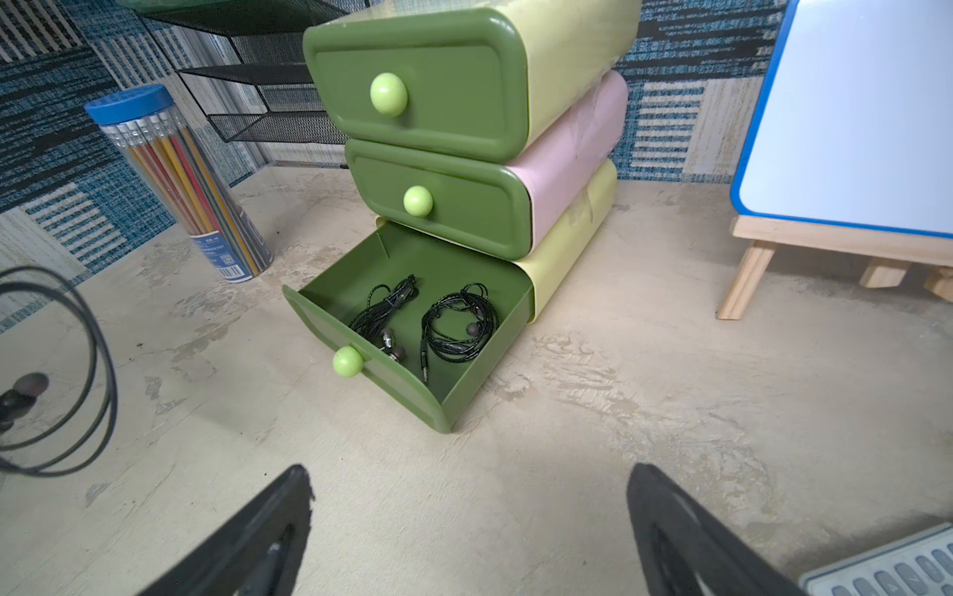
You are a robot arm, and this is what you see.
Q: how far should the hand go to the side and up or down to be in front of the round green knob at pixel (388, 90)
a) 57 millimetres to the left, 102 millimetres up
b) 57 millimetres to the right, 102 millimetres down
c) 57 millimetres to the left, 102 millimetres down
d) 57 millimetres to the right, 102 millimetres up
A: a) 57 millimetres to the left, 102 millimetres up
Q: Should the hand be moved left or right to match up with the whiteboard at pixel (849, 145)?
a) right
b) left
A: a) right
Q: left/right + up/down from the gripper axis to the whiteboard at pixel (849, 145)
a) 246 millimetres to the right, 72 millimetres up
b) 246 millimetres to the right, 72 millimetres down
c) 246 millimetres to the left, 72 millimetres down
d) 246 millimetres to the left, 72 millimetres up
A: a) 246 millimetres to the right, 72 millimetres up
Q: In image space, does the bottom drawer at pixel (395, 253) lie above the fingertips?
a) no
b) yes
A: b) yes
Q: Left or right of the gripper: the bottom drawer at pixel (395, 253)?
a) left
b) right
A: a) left
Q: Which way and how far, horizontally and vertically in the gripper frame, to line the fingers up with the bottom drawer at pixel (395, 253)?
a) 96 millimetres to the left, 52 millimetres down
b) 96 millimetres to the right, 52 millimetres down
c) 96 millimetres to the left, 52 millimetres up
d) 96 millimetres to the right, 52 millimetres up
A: a) 96 millimetres to the left, 52 millimetres down
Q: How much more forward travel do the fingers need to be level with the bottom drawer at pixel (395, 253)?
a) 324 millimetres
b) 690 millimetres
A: a) 324 millimetres
